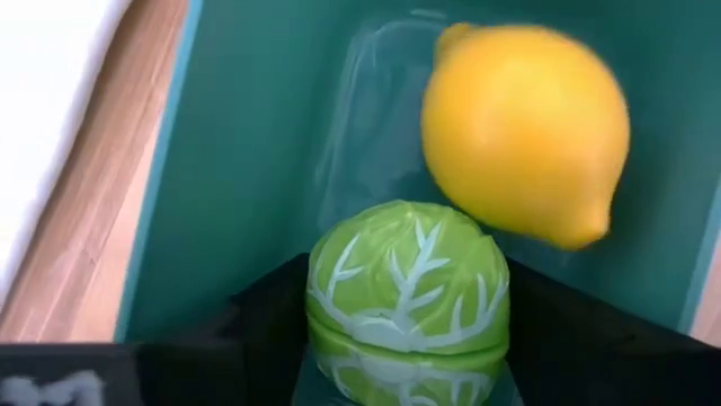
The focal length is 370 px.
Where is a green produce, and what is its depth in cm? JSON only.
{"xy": [408, 283], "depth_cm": 7.2}
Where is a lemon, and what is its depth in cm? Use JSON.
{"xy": [524, 130], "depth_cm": 7.9}
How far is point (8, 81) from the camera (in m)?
0.130
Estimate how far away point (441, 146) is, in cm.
9.1
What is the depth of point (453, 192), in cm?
9.4
